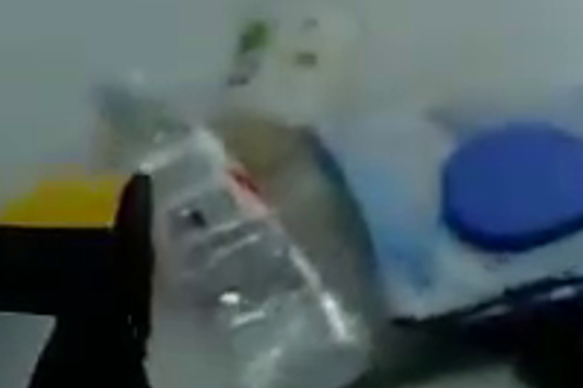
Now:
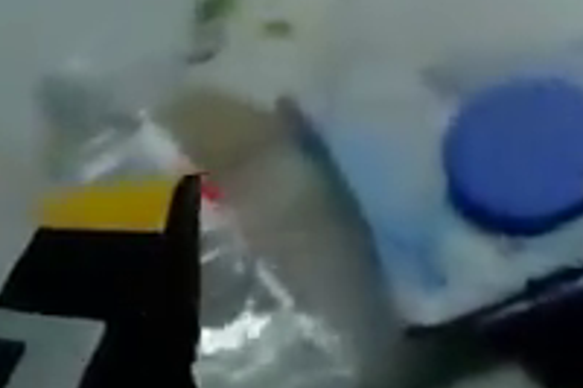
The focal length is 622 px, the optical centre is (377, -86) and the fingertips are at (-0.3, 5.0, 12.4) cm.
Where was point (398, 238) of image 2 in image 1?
[394, 247]
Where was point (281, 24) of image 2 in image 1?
[309, 55]
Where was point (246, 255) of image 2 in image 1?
[283, 242]
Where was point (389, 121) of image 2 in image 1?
[395, 149]
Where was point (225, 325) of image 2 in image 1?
[254, 300]
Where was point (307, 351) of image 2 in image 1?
[328, 326]
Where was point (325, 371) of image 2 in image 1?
[340, 346]
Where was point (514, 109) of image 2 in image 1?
[508, 147]
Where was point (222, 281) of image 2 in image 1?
[260, 262]
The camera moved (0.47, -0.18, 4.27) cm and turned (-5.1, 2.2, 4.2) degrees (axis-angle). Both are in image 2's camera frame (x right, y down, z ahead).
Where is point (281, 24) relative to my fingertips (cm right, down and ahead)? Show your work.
In image 1: (309, 55)
Lens distortion: too large to triangulate
Depth by eye ~ 25.1 cm
Right of the camera = (x - centre x) * depth / focal length = (281 - 377) * 25.1 / 622 = -3.9 cm
Down from the camera = (y - centre y) * depth / focal length = (24 - (-86)) * 25.1 / 622 = 4.4 cm
From the fingertips = (right, down, depth) - fingertips = (-3.9, 4.4, 25.1) - (-0.3, 5.0, 12.4) = (-3.6, -0.6, 12.7) cm
Between the fingers? no
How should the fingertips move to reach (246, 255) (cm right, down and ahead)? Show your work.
In image 1: (283, 242)
Lens distortion: significant, but it mostly cancels in the depth
Without the rotation = (283, 242) rotated by (5.1, -2.2, -4.2) degrees = (284, 182)
Parallax in y = 182 - 255 = -73 px
Pixels from centre = 182 - (-86) = 268 px
Depth = (focal length * move down - pixels from centre * move ahead) / parallax = (622 * (-0.18) - 268 * 4.27) / (-73) = (-111.96 - 1144.36) / (-73) = -1256.32 / (-73) = 17.2 cm
Right of the camera ~ -4.1 cm
Down from the camera ~ 10.8 cm
From the fingertips = (right, down, depth) - fingertips = (-4.1, 10.8, 17.2) - (-0.3, 5.0, 12.4) = (-3.8, 5.8, 4.8) cm
Between the fingers? no
